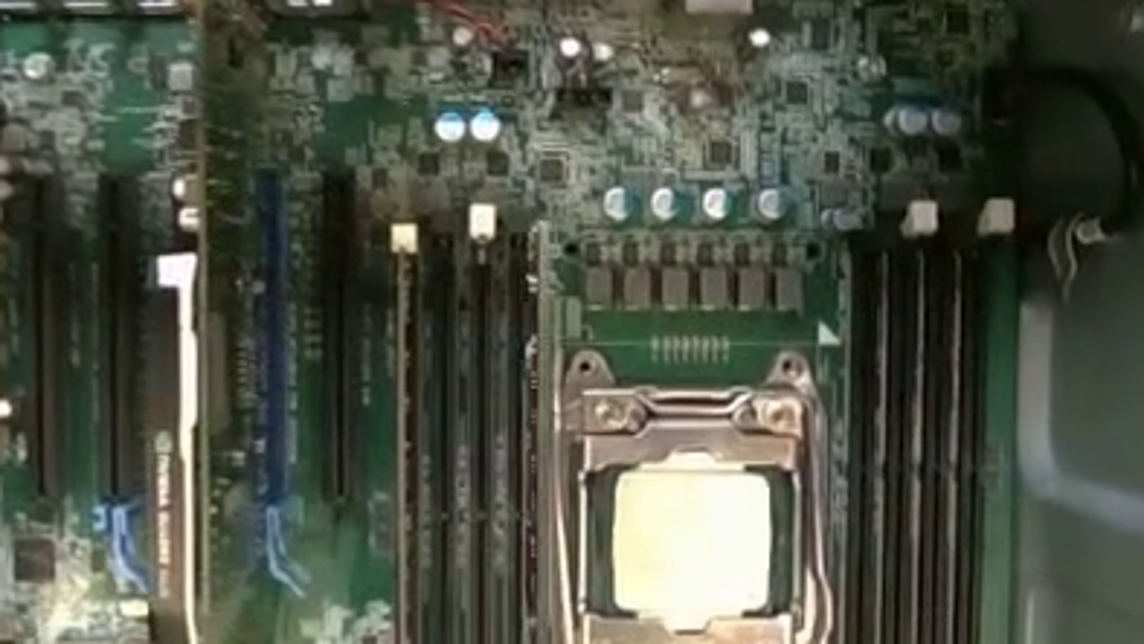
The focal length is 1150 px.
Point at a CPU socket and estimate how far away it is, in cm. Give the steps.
Position in the image: (692, 500)
Endpoints: (564, 536), (825, 530)
Size in pixels = √((825 − 564)² + (536 − 530)²) = 261 px
True size ≈ 7.2 cm
Depth = focal length × true size / size in pixels = 1150 × 7.2 / 261 = 31.7 cm
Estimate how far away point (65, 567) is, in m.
0.320
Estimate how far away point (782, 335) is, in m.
0.314
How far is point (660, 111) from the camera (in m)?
0.312
